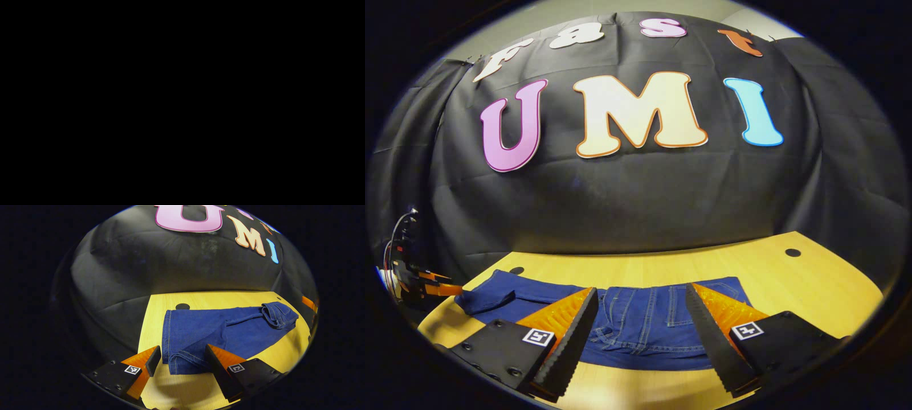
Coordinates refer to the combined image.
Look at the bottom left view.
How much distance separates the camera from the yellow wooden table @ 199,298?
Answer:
17.0 inches.
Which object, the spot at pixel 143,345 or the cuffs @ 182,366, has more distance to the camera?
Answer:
The spot at pixel 143,345.
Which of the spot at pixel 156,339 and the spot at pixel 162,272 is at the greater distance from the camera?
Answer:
The spot at pixel 162,272.
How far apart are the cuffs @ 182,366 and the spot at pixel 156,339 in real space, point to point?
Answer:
4.4 inches.
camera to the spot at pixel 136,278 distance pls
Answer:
13.8 inches.
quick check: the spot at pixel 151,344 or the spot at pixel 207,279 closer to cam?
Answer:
The spot at pixel 151,344.
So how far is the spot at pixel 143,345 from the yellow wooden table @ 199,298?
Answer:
13.2 inches.
